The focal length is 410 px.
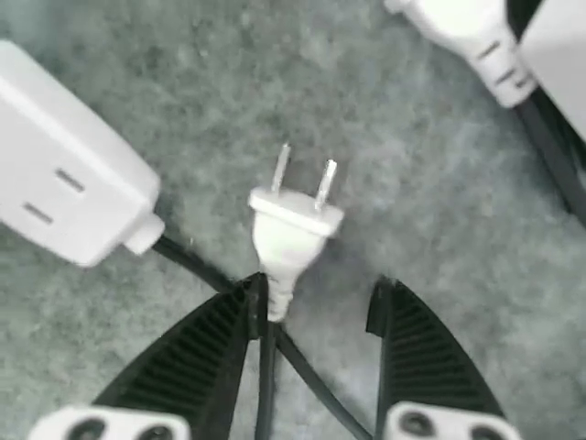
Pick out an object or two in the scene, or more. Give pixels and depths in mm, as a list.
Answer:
- plug (293, 225): 106 mm
- carpet (412, 183): 113 mm

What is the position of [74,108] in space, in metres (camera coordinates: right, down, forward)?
(-0.052, -0.026, 0.095)

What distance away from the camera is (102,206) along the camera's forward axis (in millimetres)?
96

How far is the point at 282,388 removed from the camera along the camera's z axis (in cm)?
14.1

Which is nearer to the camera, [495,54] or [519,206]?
[495,54]

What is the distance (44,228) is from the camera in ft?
0.32

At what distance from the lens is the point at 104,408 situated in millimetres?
74

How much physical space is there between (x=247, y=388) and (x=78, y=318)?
2.32 inches

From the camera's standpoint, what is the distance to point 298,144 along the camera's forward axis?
0.357 feet

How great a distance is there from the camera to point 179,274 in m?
0.12

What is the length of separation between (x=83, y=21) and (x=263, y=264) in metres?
0.07

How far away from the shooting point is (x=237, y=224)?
0.12 meters

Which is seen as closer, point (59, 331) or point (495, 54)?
point (495, 54)

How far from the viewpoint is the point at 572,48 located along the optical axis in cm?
7.7

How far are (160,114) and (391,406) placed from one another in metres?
0.09

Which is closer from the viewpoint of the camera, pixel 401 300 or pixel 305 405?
pixel 401 300

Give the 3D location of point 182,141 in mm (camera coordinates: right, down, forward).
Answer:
(-31, -21, 108)

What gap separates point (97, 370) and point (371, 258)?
0.10m
